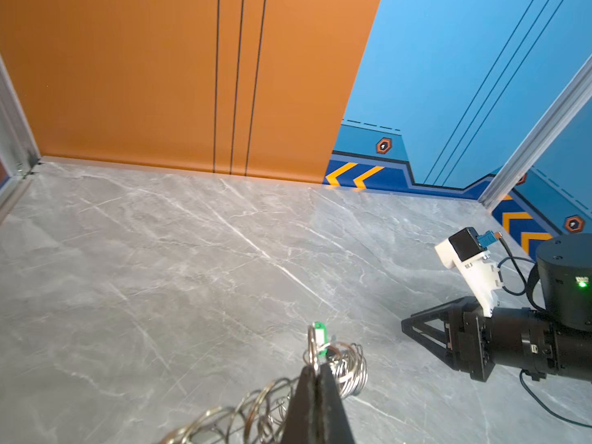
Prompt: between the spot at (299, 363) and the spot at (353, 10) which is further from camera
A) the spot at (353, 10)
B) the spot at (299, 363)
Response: A

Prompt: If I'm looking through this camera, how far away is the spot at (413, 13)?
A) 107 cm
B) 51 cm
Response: B

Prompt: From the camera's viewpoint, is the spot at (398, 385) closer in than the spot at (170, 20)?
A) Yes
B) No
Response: A

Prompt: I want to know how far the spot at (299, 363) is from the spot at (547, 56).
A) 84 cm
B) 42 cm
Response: A

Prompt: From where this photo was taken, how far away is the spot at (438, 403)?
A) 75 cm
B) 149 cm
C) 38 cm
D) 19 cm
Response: C

